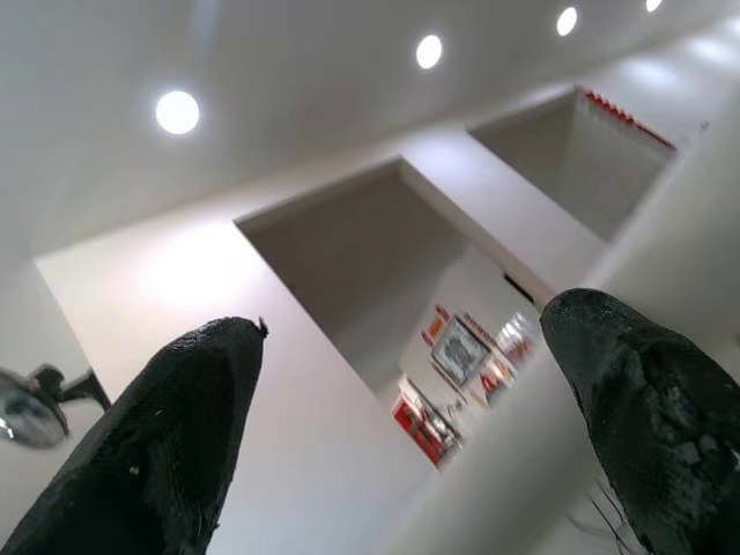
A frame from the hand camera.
The surface at [730, 453] and the surface at [248, 364] are 7.3 cm apart.
The surface at [190, 443] has a depth from the camera of 6.8 cm.
In this image, the depth of the surface at [731, 383] is roughly 6.3 cm.
The 3D distance between the surface at [651, 243] and the surface at [678, 524] comes to 5.5 cm.
